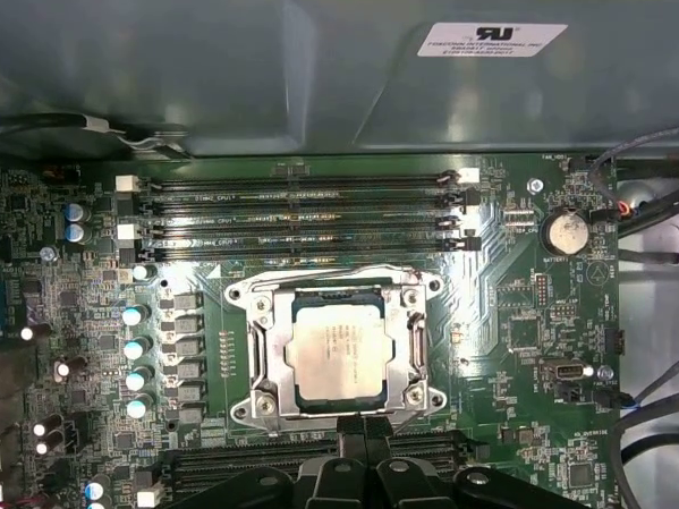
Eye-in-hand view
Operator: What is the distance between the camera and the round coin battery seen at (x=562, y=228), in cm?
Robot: 21.9
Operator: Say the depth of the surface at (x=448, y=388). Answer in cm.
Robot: 22.1
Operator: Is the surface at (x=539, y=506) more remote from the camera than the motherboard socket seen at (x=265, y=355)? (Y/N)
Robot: N
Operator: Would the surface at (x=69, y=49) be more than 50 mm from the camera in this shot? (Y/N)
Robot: Y
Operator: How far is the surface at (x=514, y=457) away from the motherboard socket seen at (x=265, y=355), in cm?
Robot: 13.6
